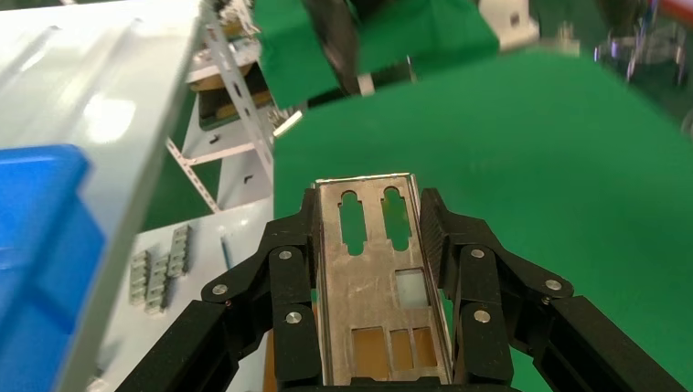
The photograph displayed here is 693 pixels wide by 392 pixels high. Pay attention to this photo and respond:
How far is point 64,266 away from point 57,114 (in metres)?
0.218

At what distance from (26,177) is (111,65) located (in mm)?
197

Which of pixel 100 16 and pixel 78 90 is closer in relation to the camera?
pixel 78 90

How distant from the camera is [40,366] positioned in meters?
0.165

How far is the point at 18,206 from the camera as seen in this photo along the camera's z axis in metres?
0.244

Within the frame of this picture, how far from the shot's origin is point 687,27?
2.049 meters

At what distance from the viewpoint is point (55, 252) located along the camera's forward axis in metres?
0.176

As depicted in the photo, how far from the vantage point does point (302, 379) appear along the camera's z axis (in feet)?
0.265

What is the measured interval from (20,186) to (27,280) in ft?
0.362

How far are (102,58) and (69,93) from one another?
5.8 centimetres

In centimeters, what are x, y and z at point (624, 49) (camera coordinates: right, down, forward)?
(142.8, -75.2, 202.7)

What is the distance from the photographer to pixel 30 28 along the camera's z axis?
0.443m

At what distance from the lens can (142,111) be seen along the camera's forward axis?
319 millimetres

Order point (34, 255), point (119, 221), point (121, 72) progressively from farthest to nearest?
1. point (121, 72)
2. point (119, 221)
3. point (34, 255)

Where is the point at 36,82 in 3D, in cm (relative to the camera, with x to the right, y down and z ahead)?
(-29.7, -10.9, 37.4)

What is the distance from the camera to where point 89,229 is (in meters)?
0.207

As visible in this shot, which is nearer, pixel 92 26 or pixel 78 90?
pixel 78 90

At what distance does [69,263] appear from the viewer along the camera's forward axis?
0.188m

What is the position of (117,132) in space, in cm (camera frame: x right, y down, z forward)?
(-17.7, -4.9, 30.4)

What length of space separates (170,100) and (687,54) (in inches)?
97.68

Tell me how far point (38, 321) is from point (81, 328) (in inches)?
1.19

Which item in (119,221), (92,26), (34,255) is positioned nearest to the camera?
(34,255)

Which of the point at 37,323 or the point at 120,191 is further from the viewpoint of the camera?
the point at 120,191
